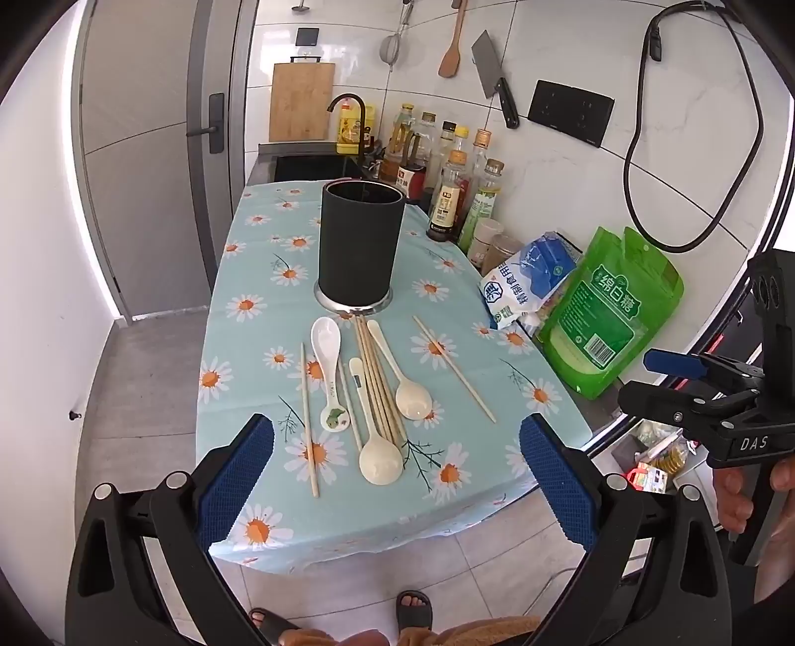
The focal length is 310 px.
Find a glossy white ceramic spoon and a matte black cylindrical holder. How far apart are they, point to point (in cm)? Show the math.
Glossy white ceramic spoon: at (335, 418), depth: about 30.6 cm
Matte black cylindrical holder: at (362, 214), depth: about 33.3 cm
Gap in the image plane: about 22.5 cm
Depth gap = 33.3 - 30.6 = 2.7 cm
Straight-line distance = sqrt(gap in the image plane^2 + depth gap^2) = sqrt(22.5^2 + 2.7^2) = 22.7 cm
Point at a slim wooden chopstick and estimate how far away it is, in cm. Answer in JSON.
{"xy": [418, 321], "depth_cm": 43.9}
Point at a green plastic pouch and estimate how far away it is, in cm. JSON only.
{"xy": [625, 290], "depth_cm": 31.6}
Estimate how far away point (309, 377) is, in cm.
34.1
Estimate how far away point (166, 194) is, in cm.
101.5
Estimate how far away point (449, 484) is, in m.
0.276
